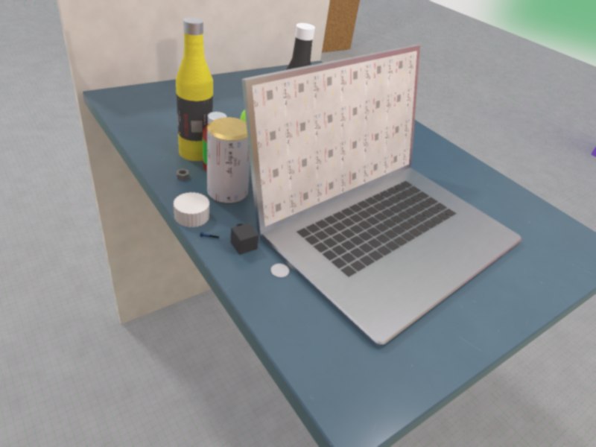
Point <216, 132> sits 656 millimeters from the camera.
The coin seen at <279, 270> sits 628 millimeters from the camera.
The block seen at <244, 238> sits 629 millimeters from the camera.
